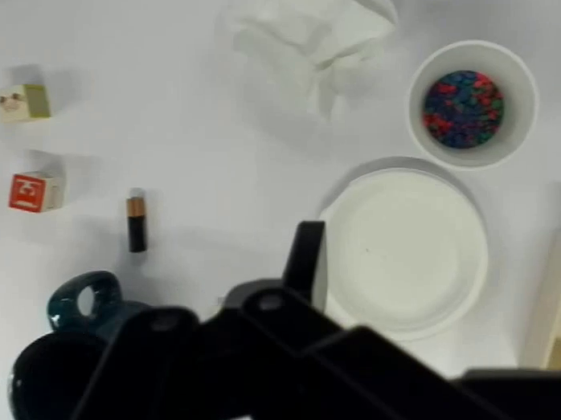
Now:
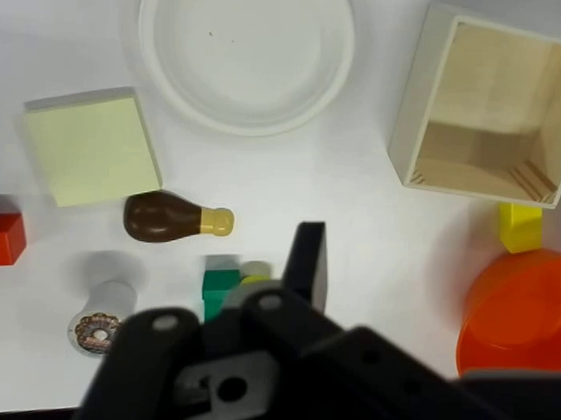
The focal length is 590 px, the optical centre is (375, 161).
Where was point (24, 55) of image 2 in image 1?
[225, 261]
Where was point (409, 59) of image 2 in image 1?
[539, 278]
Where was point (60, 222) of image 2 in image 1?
hidden
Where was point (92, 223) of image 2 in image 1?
hidden
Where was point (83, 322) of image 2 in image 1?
out of view
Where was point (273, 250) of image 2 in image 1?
out of view
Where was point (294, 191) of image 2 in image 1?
hidden
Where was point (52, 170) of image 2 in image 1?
hidden
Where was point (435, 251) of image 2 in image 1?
out of view
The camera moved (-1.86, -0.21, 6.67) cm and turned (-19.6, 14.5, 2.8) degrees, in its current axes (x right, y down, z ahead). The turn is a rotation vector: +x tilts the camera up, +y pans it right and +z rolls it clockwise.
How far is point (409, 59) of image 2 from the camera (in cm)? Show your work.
Same point in image 1: (539, 278)
Lens distortion: small
Corrected for the turn = (539, 278) rotated by (19.6, -14.5, -2.8) degrees = (384, 68)
Shift in x = 384 - 409 = -25 px
Pixels from centre = 384 - 375 = 9 px
Depth = (focal length × move right - pixels from centre × move ahead) / shift = (590 × (-1.86) - 9 × 6.67) / (-25) = (-1097.4 - 60.03) / (-25) = -1157.43 / (-25) = 46.3 cm
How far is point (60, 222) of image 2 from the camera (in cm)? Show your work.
Same point in image 1: hidden, so can't triangulate
Depth ≈ 46.9 cm
